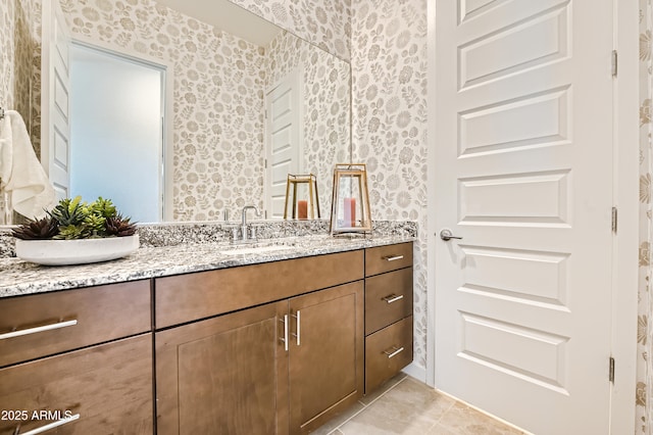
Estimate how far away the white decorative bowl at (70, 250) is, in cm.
90.0
